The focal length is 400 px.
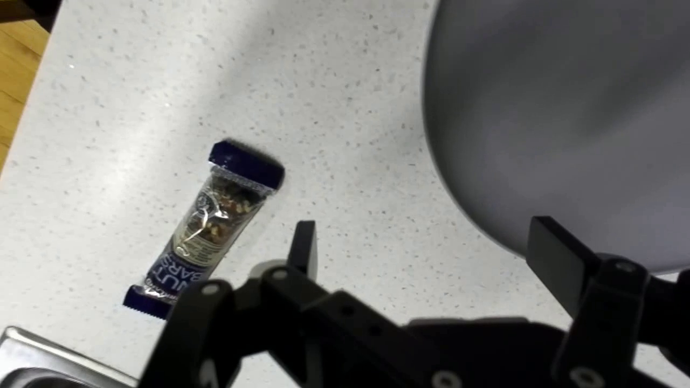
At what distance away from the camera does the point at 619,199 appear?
0.242 metres

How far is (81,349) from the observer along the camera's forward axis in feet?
1.157

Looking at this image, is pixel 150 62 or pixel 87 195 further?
pixel 87 195

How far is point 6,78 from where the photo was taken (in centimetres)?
113.6

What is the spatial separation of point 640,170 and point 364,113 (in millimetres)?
166

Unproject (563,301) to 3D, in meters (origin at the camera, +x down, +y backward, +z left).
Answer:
(0.037, -0.136, -0.074)

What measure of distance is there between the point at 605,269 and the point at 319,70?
0.544 feet

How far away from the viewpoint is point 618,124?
0.221 metres

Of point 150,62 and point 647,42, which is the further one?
point 150,62

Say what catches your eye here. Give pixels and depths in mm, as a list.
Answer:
- blue-ended nut bar (207, 221): 259 mm
- grey plate (539, 118): 221 mm

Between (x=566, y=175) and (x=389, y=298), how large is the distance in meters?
0.148

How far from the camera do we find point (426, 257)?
277 millimetres

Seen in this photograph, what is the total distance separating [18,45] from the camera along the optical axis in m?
1.094

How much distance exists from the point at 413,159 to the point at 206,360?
18.2cm

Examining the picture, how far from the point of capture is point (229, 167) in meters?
0.244

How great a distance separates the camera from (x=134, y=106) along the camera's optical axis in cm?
23.8

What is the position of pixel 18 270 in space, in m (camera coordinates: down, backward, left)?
(0.060, -0.310, 0.258)

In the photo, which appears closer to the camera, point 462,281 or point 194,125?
point 194,125
